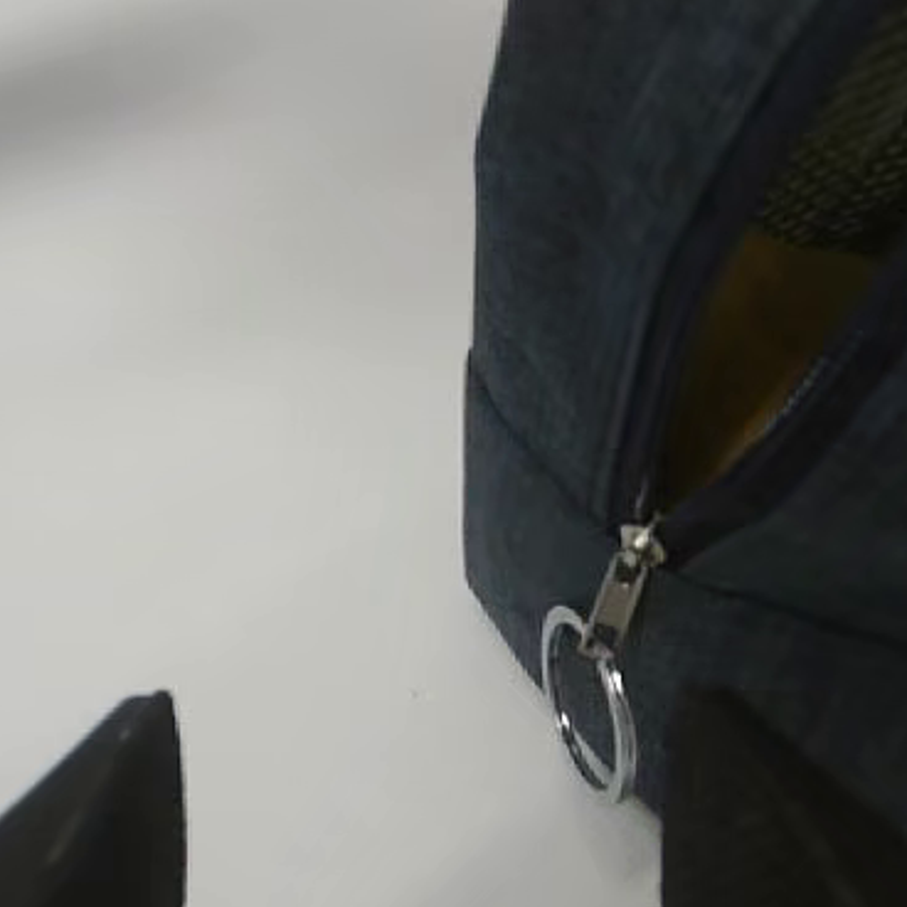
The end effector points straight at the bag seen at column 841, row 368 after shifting 3.7 centimeters to the right and 4.1 centimeters up.
